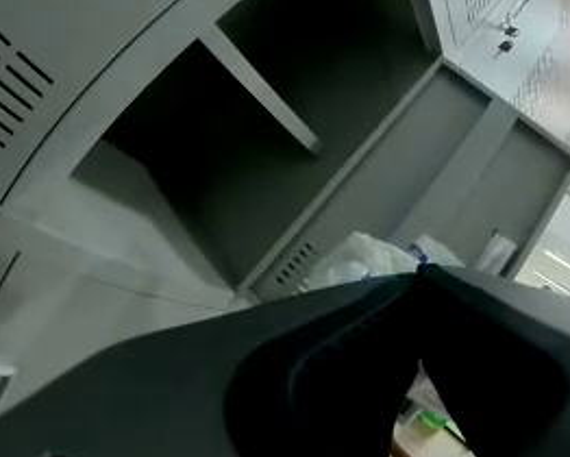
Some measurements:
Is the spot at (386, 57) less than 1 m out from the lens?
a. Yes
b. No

a. Yes

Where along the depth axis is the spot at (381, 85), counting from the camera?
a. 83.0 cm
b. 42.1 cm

b. 42.1 cm

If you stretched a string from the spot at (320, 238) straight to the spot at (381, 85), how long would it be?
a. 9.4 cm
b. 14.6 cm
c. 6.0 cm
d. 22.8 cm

d. 22.8 cm

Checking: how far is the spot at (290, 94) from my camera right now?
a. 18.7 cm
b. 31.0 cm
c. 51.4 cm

c. 51.4 cm

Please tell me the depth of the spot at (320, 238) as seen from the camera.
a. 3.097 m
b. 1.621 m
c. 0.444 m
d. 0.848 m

c. 0.444 m

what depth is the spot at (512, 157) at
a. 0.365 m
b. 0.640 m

a. 0.365 m

